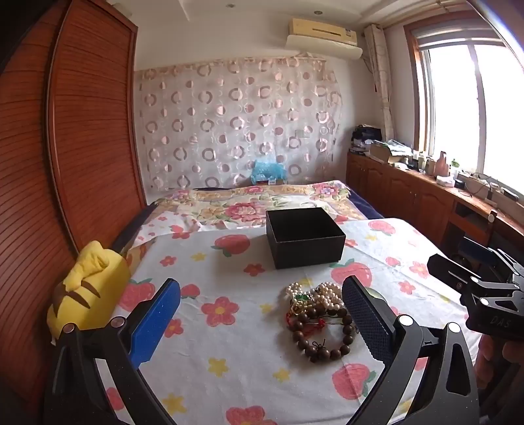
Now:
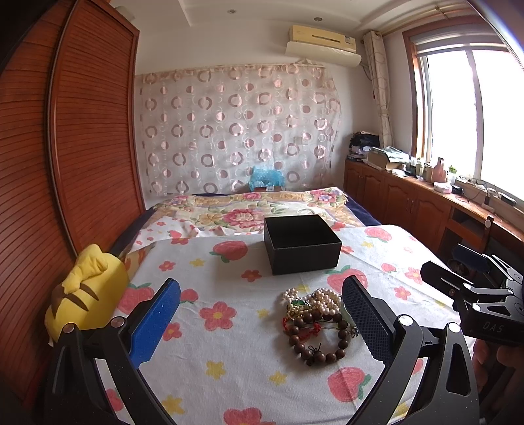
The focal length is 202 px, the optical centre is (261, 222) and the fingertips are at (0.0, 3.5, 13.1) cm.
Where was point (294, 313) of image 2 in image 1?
[298, 308]
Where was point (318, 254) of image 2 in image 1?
[321, 247]
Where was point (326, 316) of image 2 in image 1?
[330, 311]
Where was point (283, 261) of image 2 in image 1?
[286, 254]
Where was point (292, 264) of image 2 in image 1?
[295, 258]
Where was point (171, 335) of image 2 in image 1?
[173, 331]
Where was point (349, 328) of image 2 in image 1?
[354, 324]
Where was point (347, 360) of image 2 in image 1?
[352, 356]
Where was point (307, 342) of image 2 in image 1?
[311, 338]
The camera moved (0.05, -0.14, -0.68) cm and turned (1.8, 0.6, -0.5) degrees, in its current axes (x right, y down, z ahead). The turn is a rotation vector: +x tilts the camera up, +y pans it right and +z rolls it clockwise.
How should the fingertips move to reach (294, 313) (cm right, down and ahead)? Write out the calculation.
Same point in image 1: (298, 308)
Lens distortion: small
Without the rotation = (298, 308) rotated by (-1.8, -0.6, 0.5) degrees = (296, 316)
Shift in y = 316 − 313 = 3 px, too small to triangulate
Depth ≈ 25.9 cm
Right of the camera ≈ 4.6 cm
Down from the camera ≈ 12.8 cm
From the fingertips = (right, down, depth) − fingertips = (4.6, 12.8, 25.9) − (0.0, 3.5, 13.1) = (4.6, 9.3, 12.8) cm
Between the fingers? no
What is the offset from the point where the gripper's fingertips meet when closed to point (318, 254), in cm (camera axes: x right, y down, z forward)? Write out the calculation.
Same point in image 1: (321, 247)
Lens distortion: small
Without the rotation = (321, 247) rotated by (-1.8, -0.6, 0.5) degrees = (319, 254)
Shift in x = 319 − 318 = 1 px, too small to triangulate
Depth ≈ 33.8 cm
Right of the camera ≈ 9.9 cm
Down from the camera ≈ 5.6 cm
From the fingertips = (right, down, depth) − fingertips = (9.9, 5.6, 33.8) − (0.0, 3.5, 13.1) = (9.9, 2.1, 20.7) cm
Between the fingers? no
